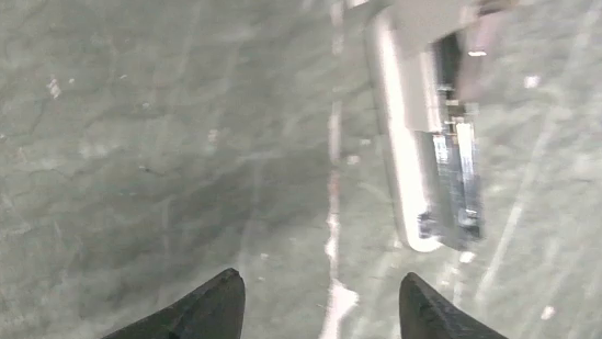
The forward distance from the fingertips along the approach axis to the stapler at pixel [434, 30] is 6.2 cm.
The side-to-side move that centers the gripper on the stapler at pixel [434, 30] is 3.6 cm right.
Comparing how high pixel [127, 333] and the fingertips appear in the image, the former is lower.
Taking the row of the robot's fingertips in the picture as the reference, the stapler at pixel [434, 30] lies above it.
